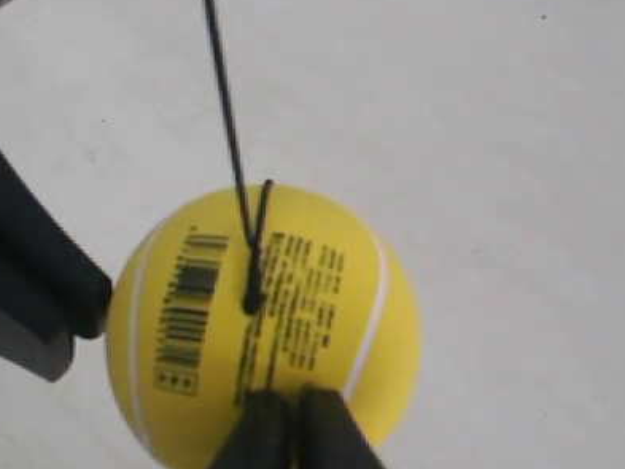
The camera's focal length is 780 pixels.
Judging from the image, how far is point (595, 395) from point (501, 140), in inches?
5.3

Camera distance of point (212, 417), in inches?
4.5

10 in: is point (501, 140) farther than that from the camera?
yes

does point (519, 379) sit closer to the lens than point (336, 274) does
no

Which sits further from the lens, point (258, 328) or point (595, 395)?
point (595, 395)

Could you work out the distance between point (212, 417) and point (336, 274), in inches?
1.1

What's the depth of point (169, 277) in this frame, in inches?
4.7

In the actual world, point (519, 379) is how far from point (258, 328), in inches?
8.0

